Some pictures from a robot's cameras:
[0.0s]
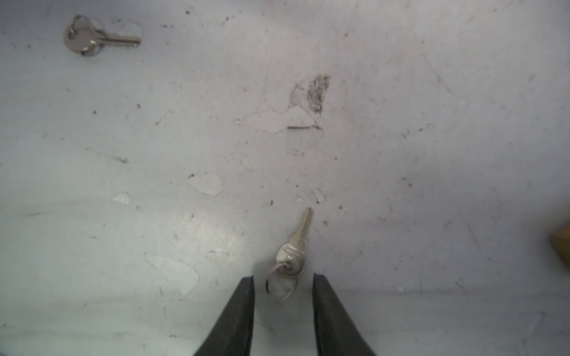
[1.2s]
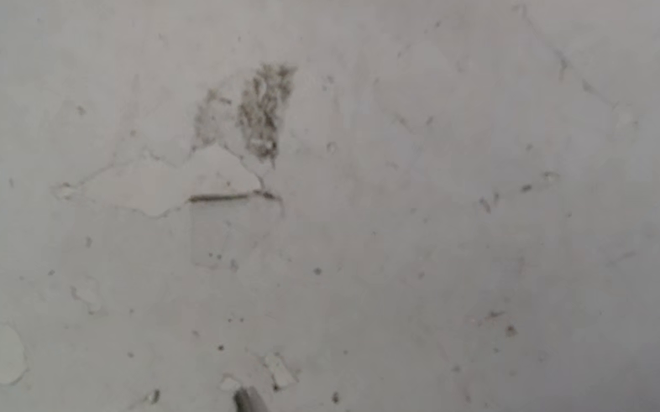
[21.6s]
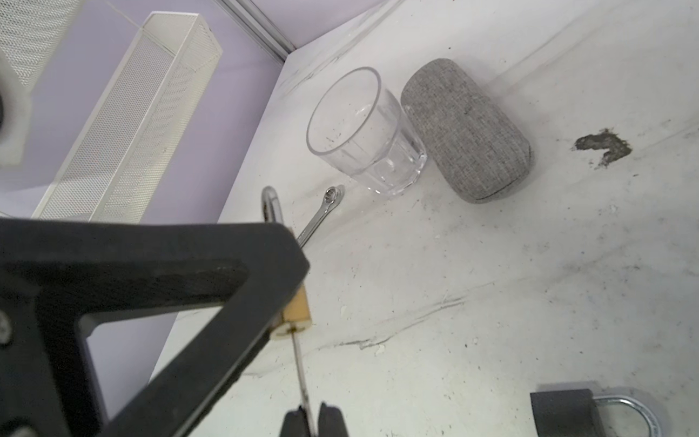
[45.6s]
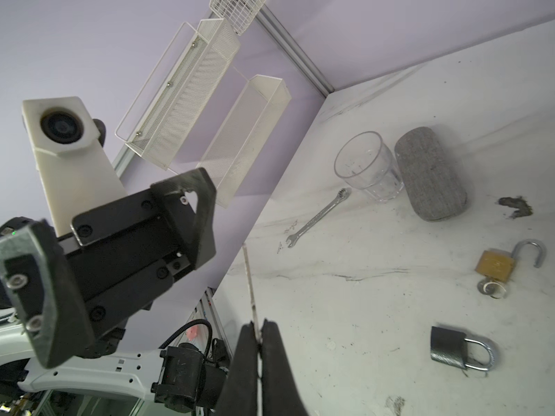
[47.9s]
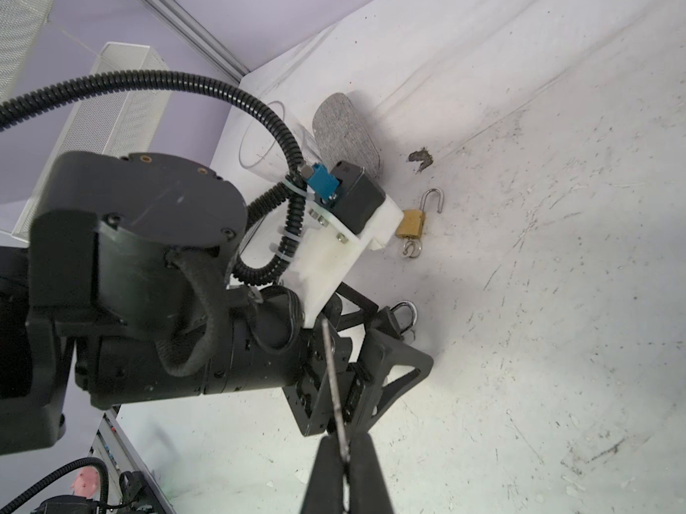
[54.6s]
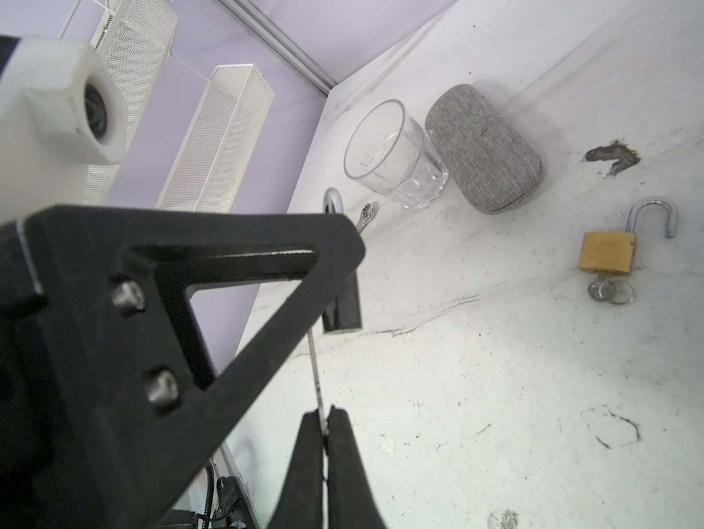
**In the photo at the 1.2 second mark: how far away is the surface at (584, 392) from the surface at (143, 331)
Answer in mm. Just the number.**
84

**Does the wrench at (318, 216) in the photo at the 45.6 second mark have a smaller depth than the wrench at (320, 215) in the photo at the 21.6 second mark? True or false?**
false

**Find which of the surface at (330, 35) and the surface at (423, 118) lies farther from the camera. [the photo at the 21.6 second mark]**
surface at (330, 35)

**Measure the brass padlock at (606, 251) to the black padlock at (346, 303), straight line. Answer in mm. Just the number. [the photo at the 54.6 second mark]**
197

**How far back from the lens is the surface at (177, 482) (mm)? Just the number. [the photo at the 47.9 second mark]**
424

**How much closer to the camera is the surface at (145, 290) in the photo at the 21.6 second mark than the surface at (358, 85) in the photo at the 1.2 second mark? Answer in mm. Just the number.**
32

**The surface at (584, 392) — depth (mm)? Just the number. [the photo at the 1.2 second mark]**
105

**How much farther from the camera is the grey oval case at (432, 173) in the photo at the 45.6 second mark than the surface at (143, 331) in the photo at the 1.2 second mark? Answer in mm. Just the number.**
230

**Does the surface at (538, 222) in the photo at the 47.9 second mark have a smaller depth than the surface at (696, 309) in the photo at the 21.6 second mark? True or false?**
false

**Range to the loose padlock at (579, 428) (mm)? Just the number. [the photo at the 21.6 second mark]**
194

